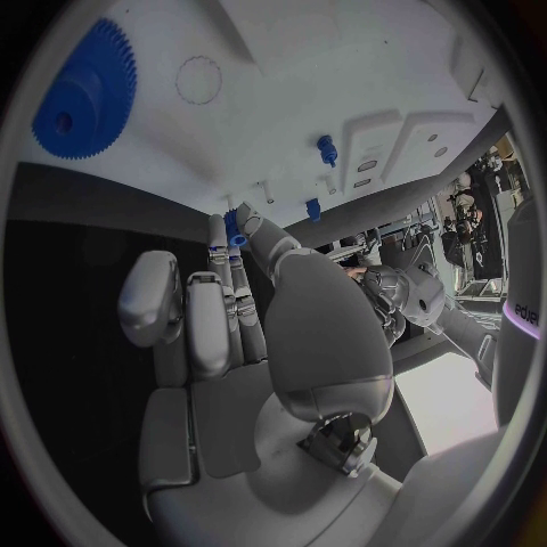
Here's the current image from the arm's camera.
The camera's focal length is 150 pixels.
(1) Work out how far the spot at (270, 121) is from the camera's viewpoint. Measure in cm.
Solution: 8.4 centimetres
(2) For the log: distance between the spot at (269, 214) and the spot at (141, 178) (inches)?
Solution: 6.7 inches
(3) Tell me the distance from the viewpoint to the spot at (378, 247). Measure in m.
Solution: 1.214 metres
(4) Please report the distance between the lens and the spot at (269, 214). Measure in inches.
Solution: 8.8 inches
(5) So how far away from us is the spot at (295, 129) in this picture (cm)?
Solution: 9.4 centimetres
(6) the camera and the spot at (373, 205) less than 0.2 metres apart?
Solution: no
